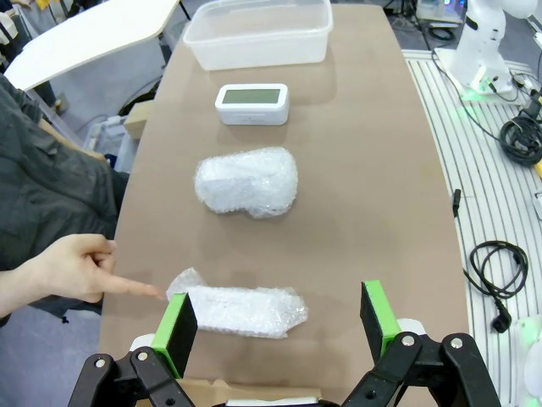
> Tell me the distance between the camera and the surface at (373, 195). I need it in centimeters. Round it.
49 centimeters
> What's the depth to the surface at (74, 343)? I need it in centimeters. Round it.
136 centimeters
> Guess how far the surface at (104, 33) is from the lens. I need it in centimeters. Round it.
94 centimeters
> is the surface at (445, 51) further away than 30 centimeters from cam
yes
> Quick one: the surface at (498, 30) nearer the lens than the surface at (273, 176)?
no
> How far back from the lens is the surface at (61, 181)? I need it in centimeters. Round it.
50 centimeters
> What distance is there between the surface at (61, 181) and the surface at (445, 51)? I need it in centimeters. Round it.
111 centimeters
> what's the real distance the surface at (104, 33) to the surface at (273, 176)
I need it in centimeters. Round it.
105 centimeters
